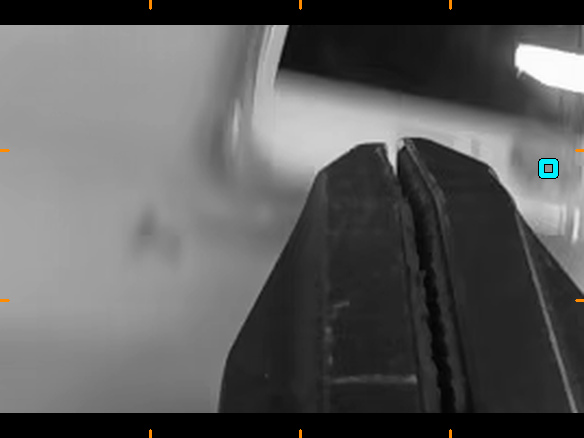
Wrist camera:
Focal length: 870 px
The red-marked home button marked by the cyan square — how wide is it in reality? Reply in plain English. My estimate is 0.4 in.
